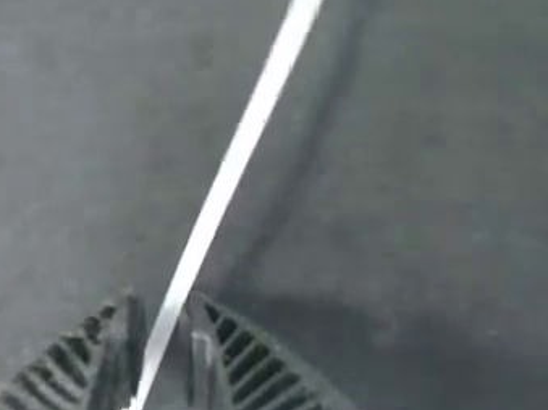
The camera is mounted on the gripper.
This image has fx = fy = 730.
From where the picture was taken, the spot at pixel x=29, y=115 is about 13 cm away.
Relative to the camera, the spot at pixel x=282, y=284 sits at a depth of 13 cm.
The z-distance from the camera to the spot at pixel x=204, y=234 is 13 cm.
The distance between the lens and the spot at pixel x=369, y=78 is 13 cm.
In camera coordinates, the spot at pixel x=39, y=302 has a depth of 13 cm.
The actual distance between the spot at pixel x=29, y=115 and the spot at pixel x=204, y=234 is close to 4 cm.
